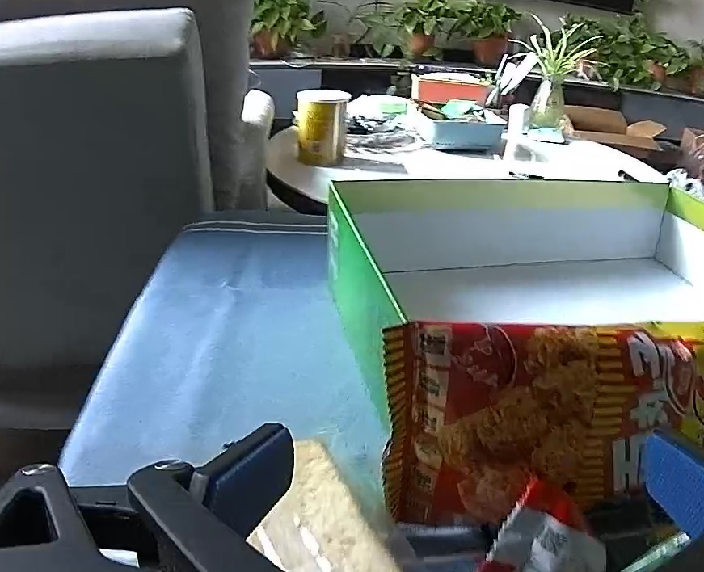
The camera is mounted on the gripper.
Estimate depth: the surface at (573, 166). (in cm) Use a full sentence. From the viewpoint of this photo, the surface at (573, 166) is 103.7cm away.
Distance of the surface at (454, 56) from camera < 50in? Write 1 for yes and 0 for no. 0
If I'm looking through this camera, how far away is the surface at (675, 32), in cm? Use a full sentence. The range from the camera to the surface at (675, 32) is 243.0cm.
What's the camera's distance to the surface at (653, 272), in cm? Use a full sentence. The surface at (653, 272) sits 41.8cm from the camera.
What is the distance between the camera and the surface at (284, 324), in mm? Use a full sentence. Relative to the camera, the surface at (284, 324) sits at a depth of 340mm.
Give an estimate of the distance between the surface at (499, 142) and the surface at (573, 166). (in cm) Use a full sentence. Going straight from the surface at (499, 142) to the surface at (573, 166) covers 14.3cm.
